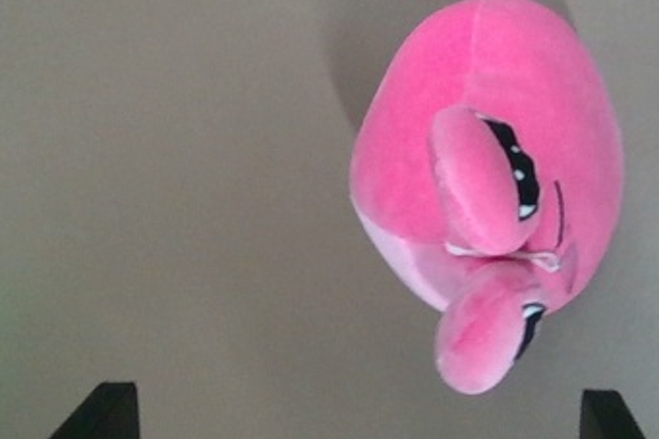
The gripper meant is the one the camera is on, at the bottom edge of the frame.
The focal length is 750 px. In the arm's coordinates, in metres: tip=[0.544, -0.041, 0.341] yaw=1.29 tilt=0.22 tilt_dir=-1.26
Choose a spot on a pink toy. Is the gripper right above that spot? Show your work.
Pink toy: at (486, 163)
Going straight down, the gripper lands at: (481, 146)
Error right in the image ~ 0.018 m
Error up in the image ~ 0.032 m, after correcting for the viewing angle (in raw pixels, the point is below the landing spot)
Image right, in the arm's axes = (cos(yaw), sin(yaw)) = (cos(1.29), sin(1.29)) = (0.277, 0.961)
Image up, in the arm's axes = (-sin(yaw), cos(yaw)) = (-0.961, 0.277)
Move = error right * image right + error up * image up = 0.018 * (0.277, 0.961) + 0.032 * (-0.961, 0.277) = (-0.026, 0.026) m
Goal = tip + move = (0.544, -0.041) + (-0.026, 0.026) = (0.518, -0.015) m
Distance to move = sqrt((-0.026)**2 + 0.026**2) = 0.037 m
Lined up (within 0.02 m)? 0.037 >= 0.02, so no
